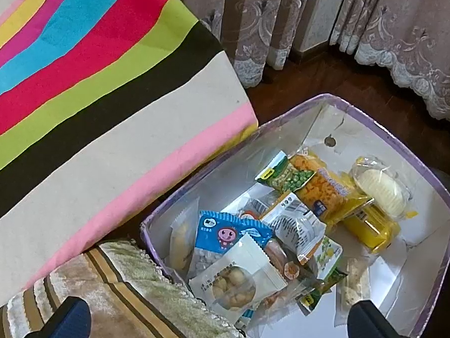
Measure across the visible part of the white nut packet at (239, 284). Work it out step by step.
Actual size: about 5.6 cm
Edge pixels: (218, 259), (257, 306)
Size in pixels = sqrt((257 - 218)^2 + (306 - 259)^2) = 61 px
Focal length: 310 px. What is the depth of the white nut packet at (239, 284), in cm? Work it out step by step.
Distance from the camera = focal length * actual size / size in pixels = 310 * 5.6 / 61 = 28.5 cm
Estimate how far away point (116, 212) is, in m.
0.218
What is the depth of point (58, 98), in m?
0.265
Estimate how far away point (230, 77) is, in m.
0.291
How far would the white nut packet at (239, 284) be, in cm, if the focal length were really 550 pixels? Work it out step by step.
Distance from the camera = focal length * actual size / size in pixels = 550 * 5.6 / 61 = 50.5 cm
